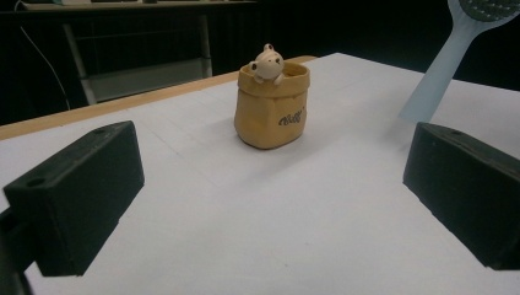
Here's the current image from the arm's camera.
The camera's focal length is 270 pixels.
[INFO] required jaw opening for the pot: 72 mm
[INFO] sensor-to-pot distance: 268 mm
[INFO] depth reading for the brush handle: 265 mm
